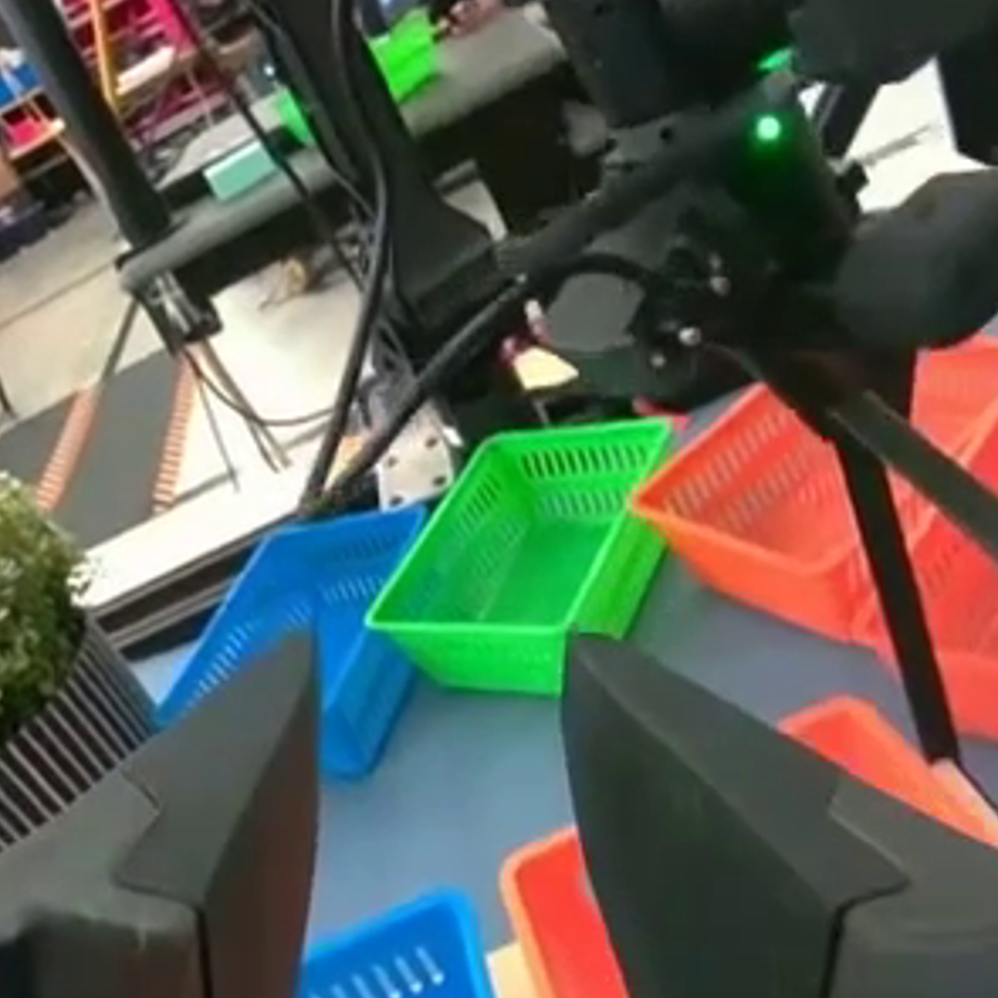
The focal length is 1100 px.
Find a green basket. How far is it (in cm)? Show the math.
Location: (526, 573)
Endpoints: (454, 686), (628, 424)
Apparent size = √((628 - 454)² + (686 - 424)²) = 315 px
Real size ≈ 16.5 cm
Distance = focal length × real size / apparent size = 1100 × 16.5 / 315 = 57.6 cm
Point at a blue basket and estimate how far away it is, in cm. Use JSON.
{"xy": [323, 563], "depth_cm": 64.9}
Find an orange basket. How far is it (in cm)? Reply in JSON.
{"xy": [745, 499], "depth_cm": 52.3}
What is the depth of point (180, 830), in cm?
6.5
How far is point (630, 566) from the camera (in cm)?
51.0
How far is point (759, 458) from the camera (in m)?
0.52
